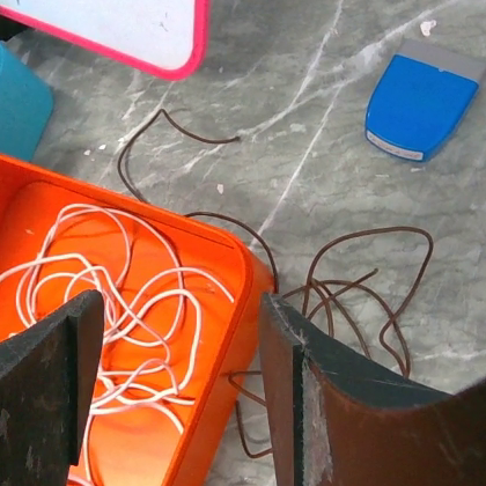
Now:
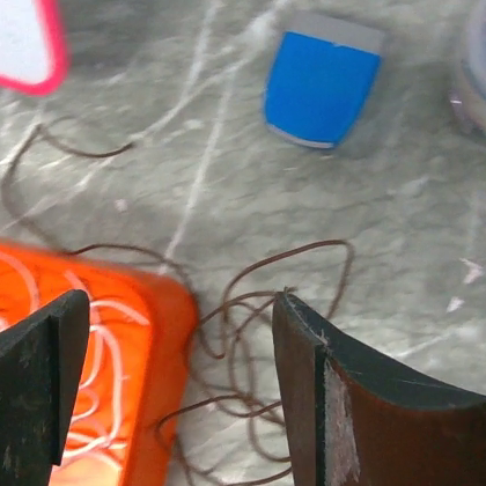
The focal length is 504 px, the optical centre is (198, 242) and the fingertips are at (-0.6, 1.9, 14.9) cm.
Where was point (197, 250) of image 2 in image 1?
[284, 236]
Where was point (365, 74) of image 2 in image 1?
[462, 98]
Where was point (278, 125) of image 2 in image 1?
[376, 133]
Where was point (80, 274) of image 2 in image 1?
[176, 240]
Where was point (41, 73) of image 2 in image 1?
[179, 61]
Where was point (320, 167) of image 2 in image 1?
[409, 177]
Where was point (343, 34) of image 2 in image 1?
[447, 61]
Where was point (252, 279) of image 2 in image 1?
[332, 268]
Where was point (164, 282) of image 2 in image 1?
[255, 257]
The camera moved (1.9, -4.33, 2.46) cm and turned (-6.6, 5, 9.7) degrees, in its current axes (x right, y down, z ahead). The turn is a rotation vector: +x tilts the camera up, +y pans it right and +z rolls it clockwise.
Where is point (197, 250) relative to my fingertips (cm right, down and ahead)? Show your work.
Match in image 1: (284, 236)
Lens distortion: small
With the camera's turn undone = (284, 236) rotated by (6.6, -5, -9.7) degrees = (233, 167)
Shift in y = 167 − 250 = -83 px
Pixels from centre = 167 − 242 = -75 px
Depth = (focal length × move down − pixels from centre × move ahead) / shift = (504 × (-4.33) − (-75) × 2.46) / (-83) = (-2182.32 − (-184.5)) / (-83) = -1997.82 / (-83) = 24.1 cm
Right of the camera = (x − centre x) × depth / focal length = (197 − 198) × 24.1 / 504 = 0.0 cm
Down from the camera = (y − centre y) × depth / focal length = (250 − 242) × 24.1 / 504 = 0.4 cm
From the fingertips = (right, down, depth) − fingertips = (0.0, 0.4, 24.1) − (-0.6, 1.9, 14.9) = (0.6, -1.5, 9.2) cm
Is that point where the fingertips would close? no
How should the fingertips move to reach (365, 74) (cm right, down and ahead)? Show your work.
Match in image 1: (462, 98)
Lens distortion: small
With the camera's turn undone = (462, 98) rotated by (6.6, -5, -9.7) degrees = (386, 0)
Shift in y = 0 − 74 = -74 px
Pixels from centre = 0 − 242 = -242 px
Depth = (focal length × move down − pixels from centre × move ahead) / shift = (504 × (-4.33) − (-242) × 2.46) / (-74) = (-2182.32 − (-595.32)) / (-74) = -1587 / (-74) = 21.4 cm
Right of the camera = (x − centre x) × depth / focal length = (365 − 198) × 21.4 / 504 = 7.1 cm
Down from the camera = (y − centre y) × depth / focal length = (74 − 242) × 21.4 / 504 = -7.1 cm
From the fingertips = (right, down, depth) − fingertips = (7.1, -7.1, 21.4) − (-0.6, 1.9, 14.9) = (7.7, -9.0, 6.5) cm
Is that point where the fingertips would close? no
